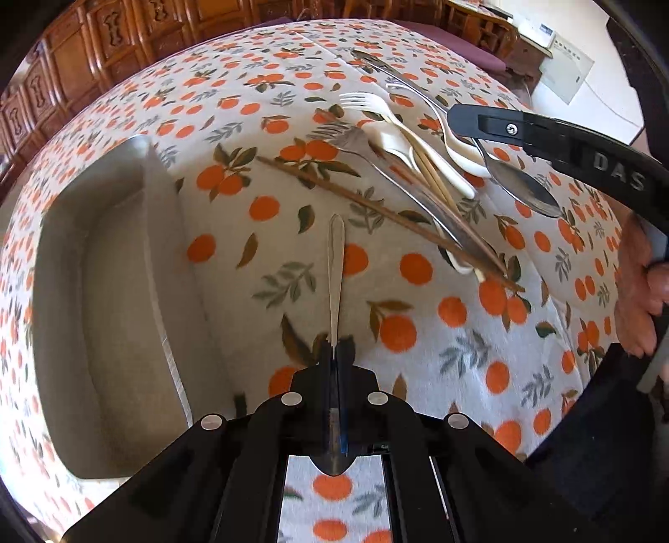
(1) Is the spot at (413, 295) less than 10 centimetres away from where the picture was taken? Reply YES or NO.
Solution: NO
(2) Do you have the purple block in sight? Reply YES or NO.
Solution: NO
